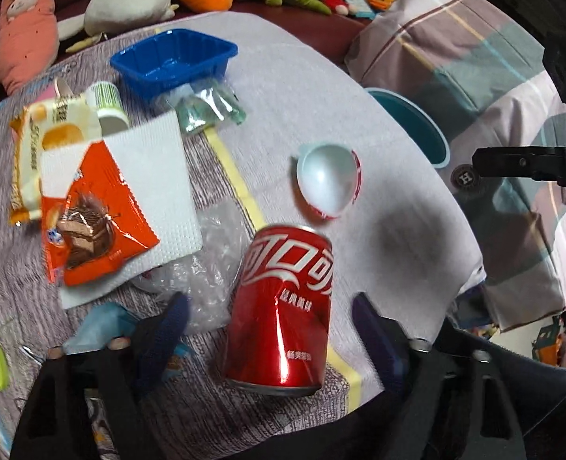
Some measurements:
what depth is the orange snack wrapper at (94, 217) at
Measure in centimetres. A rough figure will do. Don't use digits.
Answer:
Ten centimetres.
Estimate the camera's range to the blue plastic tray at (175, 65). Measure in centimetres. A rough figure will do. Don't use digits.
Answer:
Twenty-seven centimetres.
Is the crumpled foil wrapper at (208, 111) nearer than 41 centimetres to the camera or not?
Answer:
Yes.
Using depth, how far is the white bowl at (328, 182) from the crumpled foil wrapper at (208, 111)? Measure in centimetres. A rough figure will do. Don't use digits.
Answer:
Thirteen centimetres.
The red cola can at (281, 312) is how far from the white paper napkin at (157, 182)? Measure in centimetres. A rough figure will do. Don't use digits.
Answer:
Eleven centimetres.
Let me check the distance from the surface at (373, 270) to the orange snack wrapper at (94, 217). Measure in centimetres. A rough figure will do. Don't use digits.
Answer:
Twenty-one centimetres.
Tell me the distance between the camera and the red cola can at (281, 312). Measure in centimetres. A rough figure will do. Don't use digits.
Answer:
Eleven centimetres.
